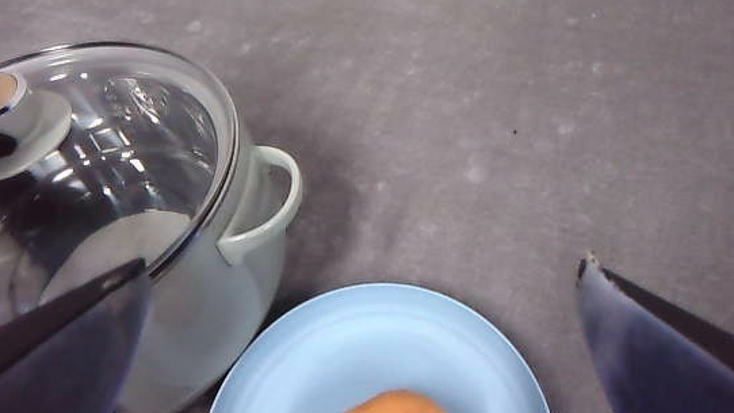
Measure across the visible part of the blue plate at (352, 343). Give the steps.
Physical size ≈ 18.8 cm
Edges: (222, 384), (536, 384)
Size in the image = 536 − 222 = 314 px
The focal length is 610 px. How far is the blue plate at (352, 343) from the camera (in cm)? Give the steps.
Depth = focal length × physical size ÷ size in the image = 610 × 18.8 ÷ 314 = 36.5 cm
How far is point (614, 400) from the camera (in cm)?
11.6
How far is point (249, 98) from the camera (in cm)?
58.3
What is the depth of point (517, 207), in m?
0.464
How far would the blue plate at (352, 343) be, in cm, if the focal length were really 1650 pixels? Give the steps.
Depth = focal length × physical size ÷ size in the image = 1650 × 18.8 ÷ 314 = 98.8 cm
